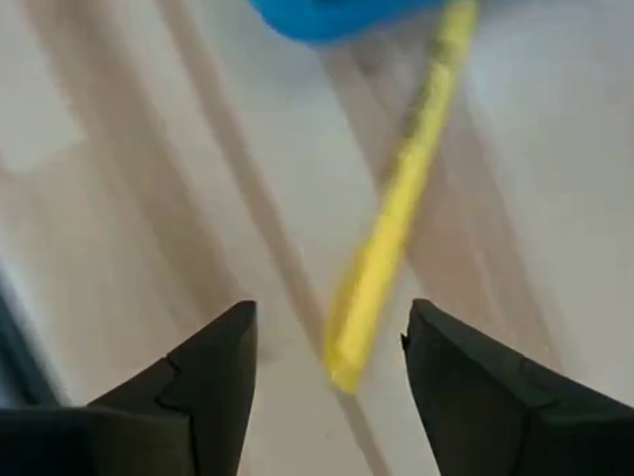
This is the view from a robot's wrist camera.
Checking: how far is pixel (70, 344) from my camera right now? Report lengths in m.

0.161 meters

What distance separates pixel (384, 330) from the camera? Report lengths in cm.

16.2 centimeters

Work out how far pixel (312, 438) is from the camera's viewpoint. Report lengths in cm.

16.5 centimeters

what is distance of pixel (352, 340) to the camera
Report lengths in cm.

15.4 centimeters

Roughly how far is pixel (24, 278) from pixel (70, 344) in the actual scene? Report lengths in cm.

3.0 centimeters

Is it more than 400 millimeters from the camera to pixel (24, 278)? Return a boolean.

false

